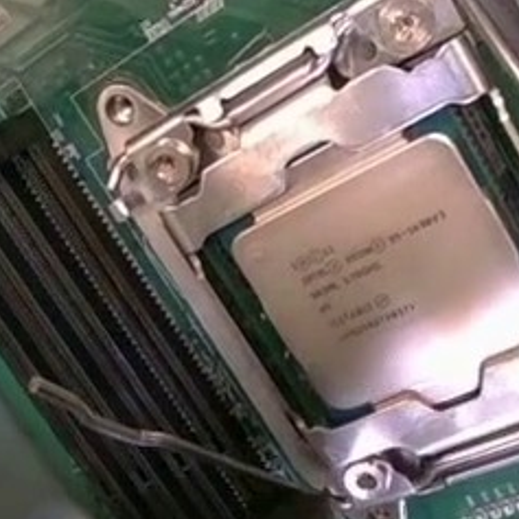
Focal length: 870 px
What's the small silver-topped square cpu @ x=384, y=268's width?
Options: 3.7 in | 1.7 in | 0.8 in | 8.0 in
1.7 in
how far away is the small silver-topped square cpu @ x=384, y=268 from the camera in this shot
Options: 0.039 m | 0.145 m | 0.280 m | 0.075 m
0.145 m
